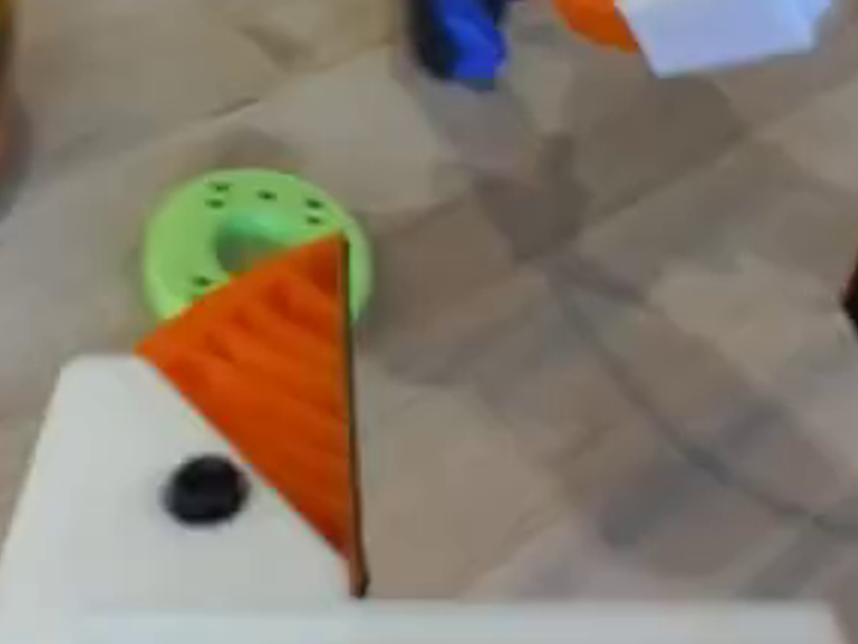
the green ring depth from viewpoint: 16.9 in
